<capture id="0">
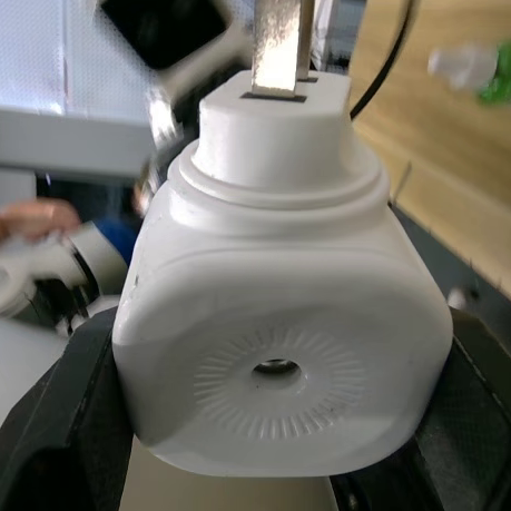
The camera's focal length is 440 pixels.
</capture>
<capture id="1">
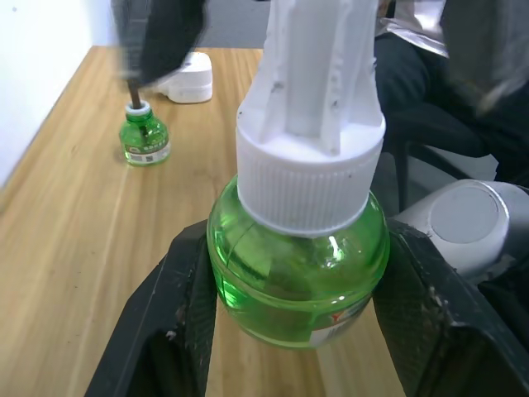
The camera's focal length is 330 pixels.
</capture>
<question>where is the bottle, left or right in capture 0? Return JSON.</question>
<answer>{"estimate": "right"}</answer>
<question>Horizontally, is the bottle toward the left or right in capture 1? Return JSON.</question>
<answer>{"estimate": "left"}</answer>
